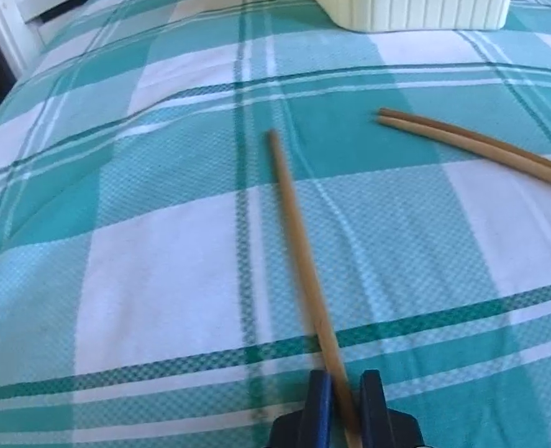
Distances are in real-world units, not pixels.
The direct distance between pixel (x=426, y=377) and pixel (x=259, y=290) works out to 71 mm.
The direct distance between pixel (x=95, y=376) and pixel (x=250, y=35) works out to 271 mm.
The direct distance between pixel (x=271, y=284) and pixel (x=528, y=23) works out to 369 mm.
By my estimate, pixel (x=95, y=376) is 136 mm from the camera.
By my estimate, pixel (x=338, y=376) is 122 mm from the camera.
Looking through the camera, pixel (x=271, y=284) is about 149 mm away.
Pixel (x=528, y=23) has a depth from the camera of 290 mm.
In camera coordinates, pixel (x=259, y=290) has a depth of 148 mm.
